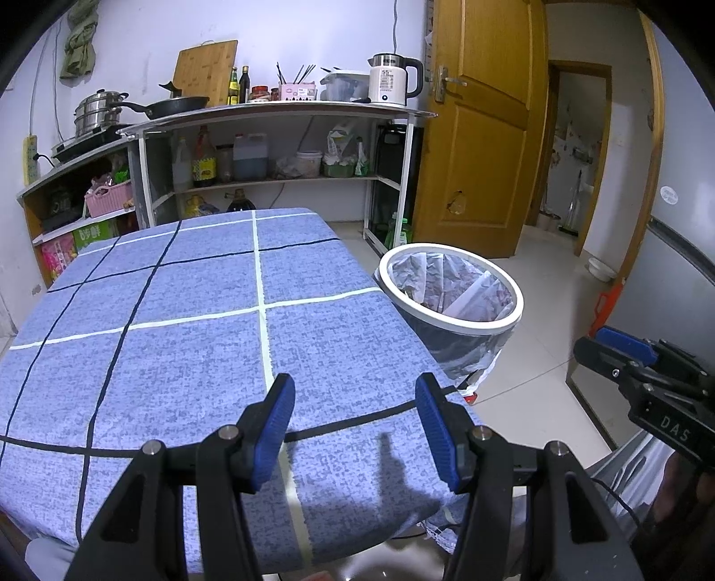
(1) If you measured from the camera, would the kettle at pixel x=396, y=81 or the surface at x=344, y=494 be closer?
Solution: the surface at x=344, y=494
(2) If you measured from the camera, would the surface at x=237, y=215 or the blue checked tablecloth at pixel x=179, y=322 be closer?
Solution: the blue checked tablecloth at pixel x=179, y=322
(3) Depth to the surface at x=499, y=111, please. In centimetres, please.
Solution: 95.2 cm
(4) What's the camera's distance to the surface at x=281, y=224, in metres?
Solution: 0.491 m
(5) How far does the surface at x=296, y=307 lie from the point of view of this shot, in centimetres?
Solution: 28.6 cm
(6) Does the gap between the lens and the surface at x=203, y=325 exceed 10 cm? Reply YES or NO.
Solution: YES
